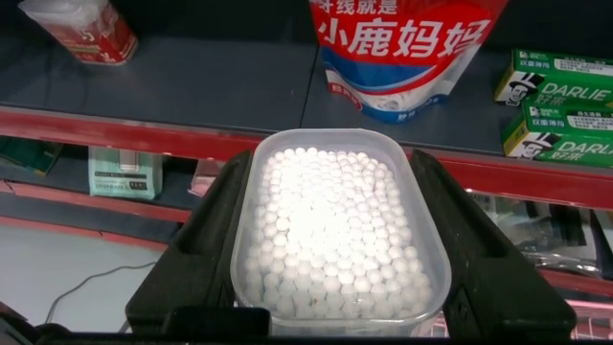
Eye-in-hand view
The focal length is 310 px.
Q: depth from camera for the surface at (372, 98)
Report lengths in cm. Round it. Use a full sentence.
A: From where the picture was taken, the surface at (372, 98) is about 29 centimeters away.
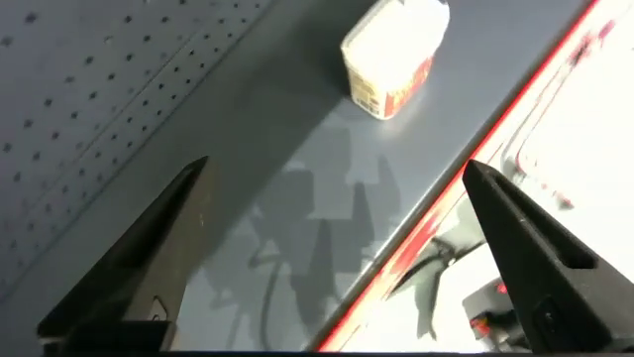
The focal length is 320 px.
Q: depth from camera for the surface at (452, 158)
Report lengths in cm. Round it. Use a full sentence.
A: From where the picture was taken, the surface at (452, 158) is about 31 centimeters away.
